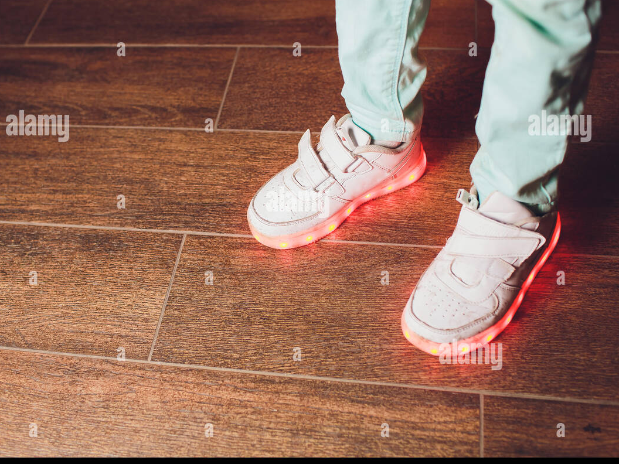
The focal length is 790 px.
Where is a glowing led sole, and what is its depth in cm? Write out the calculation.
Location: (342, 214)
Opposite edges: (267, 246), (426, 167)
Span in the image = √((426 − 267)² + (246 − 167)²) = 178 px
True span ≈ 17.7 cm
Depth = focal length × true span / span in the image = 790 × 17.7 / 178 = 78.6 cm
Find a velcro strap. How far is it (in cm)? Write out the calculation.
Location: (491, 246)
Opposite edges: (445, 245), (538, 246)
Span in the image = √((538 − 445)² + (246 − 245)²) = 93 px
True span ≈ 8.1 cm
Depth = focal length × true span / span in the image = 790 × 8.1 / 93 = 68.8 cm
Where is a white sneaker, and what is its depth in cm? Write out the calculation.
Location: (330, 184)
Opposite edges: (251, 227), (418, 136)
Span in the image = √((418 − 251)² + (227 − 136)²) = 190 px
True span ≈ 18.8 cm
Depth = focal length × true span / span in the image = 790 × 18.8 / 190 = 78.2 cm
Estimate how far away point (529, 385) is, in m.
0.690
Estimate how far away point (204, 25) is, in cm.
103.1
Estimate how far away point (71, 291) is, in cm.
78.1
